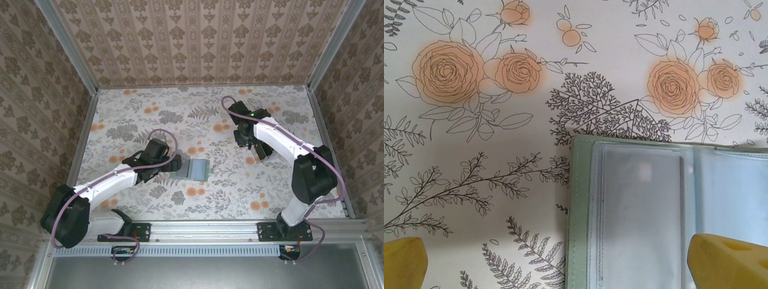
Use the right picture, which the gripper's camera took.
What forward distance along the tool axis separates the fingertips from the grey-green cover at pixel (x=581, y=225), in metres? 0.054m
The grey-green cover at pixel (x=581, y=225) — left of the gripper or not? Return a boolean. false
